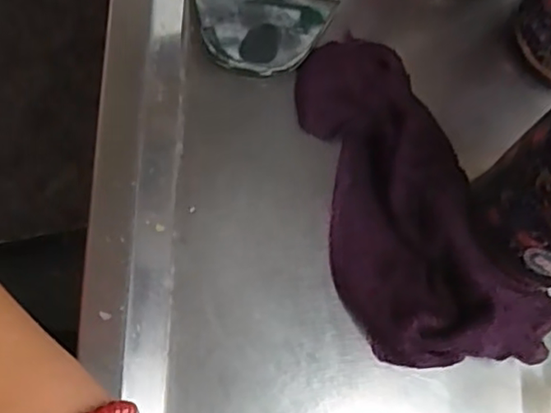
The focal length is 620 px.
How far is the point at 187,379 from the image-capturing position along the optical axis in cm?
29.2

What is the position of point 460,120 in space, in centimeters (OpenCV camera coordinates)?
(11.2, -5.2, 41.2)

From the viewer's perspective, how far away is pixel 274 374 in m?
0.297

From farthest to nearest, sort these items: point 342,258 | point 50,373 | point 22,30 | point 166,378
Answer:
point 22,30 → point 342,258 → point 166,378 → point 50,373

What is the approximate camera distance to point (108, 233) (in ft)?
0.988

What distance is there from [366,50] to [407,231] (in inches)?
4.19

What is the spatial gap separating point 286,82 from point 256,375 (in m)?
0.163

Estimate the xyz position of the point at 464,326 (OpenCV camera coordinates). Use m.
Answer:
(0.087, 0.057, 0.300)

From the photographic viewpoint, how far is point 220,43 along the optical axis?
34.8 centimetres

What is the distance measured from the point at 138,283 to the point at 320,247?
0.312 ft

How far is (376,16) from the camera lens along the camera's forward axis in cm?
42.1

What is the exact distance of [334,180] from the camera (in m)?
0.338

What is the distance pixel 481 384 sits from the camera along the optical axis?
0.316 metres

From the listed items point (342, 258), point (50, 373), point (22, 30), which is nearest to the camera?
point (50, 373)

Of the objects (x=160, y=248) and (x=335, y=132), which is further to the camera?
(x=335, y=132)

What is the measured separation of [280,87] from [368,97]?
0.049 meters

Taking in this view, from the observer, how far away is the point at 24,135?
97.7 cm

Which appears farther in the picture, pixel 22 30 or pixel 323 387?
pixel 22 30

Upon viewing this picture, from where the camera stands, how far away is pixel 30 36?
0.970 meters

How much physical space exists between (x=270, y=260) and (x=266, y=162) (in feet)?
0.181

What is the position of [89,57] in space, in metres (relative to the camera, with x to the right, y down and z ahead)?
(-0.293, -0.233, 0.969)

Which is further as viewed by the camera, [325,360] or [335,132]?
[335,132]
